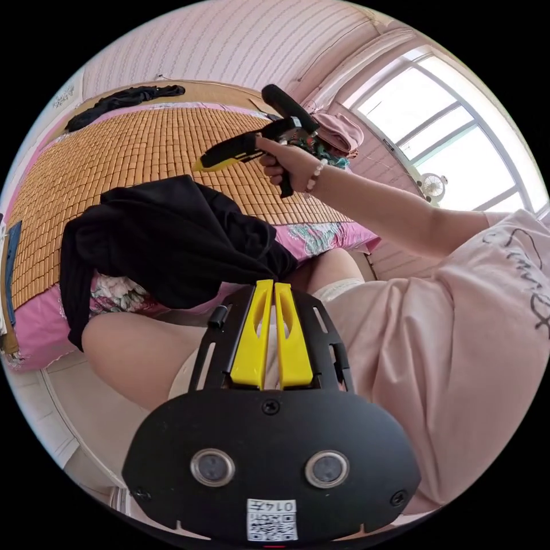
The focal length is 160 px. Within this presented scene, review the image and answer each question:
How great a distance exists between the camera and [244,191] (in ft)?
1.654

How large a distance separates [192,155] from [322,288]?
67.2 centimetres

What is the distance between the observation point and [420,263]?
1.519 m

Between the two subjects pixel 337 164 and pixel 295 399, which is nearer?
pixel 295 399

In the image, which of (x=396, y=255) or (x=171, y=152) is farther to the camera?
(x=396, y=255)

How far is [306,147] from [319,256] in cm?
66.6

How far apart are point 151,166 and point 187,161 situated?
0.131 metres

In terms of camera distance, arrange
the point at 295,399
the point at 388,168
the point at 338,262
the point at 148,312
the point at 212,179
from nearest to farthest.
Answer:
the point at 295,399, the point at 148,312, the point at 212,179, the point at 338,262, the point at 388,168

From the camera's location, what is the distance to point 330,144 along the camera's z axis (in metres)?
0.652

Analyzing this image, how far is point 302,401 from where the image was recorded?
0.047 meters

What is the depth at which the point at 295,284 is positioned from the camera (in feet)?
2.437

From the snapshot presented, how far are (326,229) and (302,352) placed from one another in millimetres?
691

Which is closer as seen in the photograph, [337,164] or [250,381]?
[250,381]

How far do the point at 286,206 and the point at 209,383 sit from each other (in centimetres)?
62.4

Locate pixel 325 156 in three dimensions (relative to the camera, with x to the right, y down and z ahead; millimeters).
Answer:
(276, -700, 726)

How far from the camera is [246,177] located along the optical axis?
53.3 cm

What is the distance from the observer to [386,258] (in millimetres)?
1875

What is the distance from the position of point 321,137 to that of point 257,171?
1.463 ft

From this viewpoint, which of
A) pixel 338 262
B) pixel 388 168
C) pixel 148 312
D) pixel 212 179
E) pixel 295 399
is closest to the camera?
pixel 295 399

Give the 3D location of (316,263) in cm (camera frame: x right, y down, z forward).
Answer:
(17.1, -7.4, 68.2)

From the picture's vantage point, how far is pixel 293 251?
1.845 ft

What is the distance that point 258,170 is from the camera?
1.900 ft

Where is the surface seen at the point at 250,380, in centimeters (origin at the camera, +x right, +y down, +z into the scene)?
(-1.1, 4.2, 6.0)
